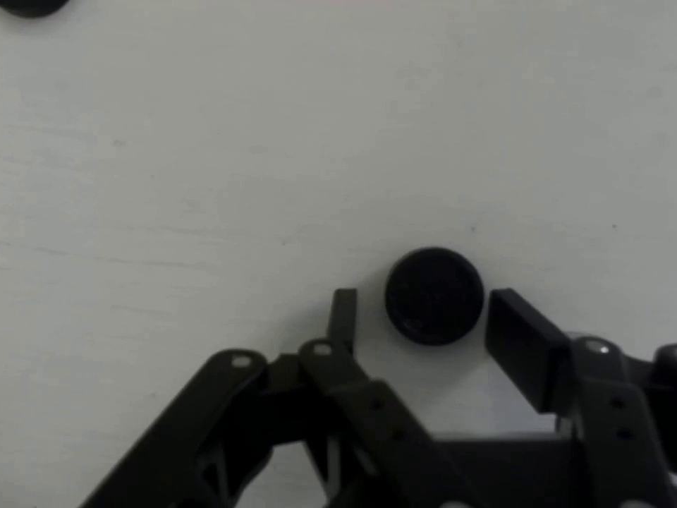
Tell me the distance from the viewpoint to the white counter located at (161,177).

Approximately 167 millimetres.

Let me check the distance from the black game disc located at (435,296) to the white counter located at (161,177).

Roughly 96 millimetres in a straight line.

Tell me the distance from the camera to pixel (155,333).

It's 171 millimetres away.

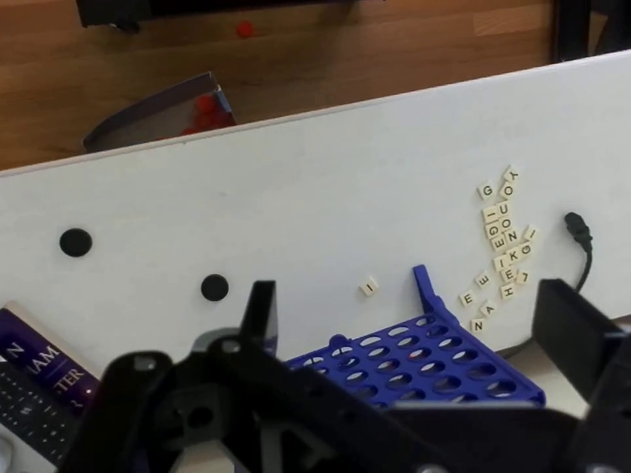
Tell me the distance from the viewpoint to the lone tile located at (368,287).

Approximately 611 millimetres.

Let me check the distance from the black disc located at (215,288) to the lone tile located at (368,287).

Roughly 190 millimetres in a straight line.

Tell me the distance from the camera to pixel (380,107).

It's 570 millimetres away.

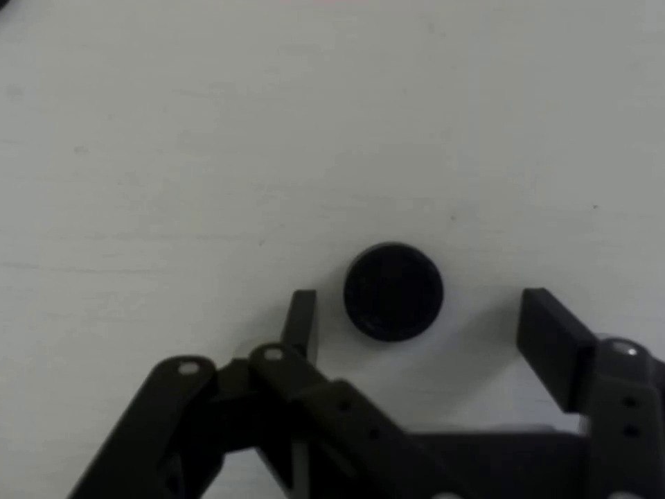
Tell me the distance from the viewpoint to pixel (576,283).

Approximately 169 millimetres.

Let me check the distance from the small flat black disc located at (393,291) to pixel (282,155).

Roughly 55 millimetres in a straight line.

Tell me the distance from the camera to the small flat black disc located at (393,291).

It's 162 millimetres away.

